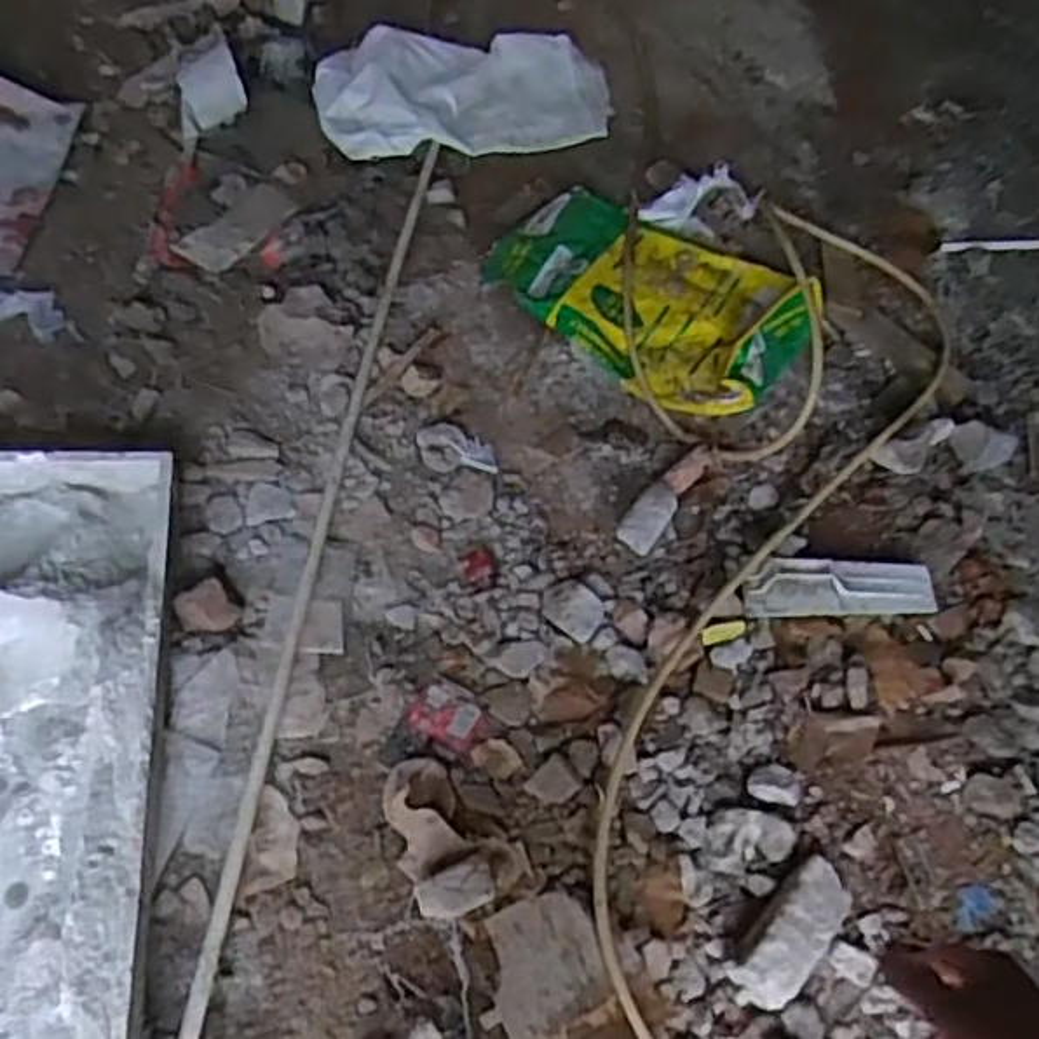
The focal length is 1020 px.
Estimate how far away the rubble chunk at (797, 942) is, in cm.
129.1
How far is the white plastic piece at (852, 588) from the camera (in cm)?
157.8
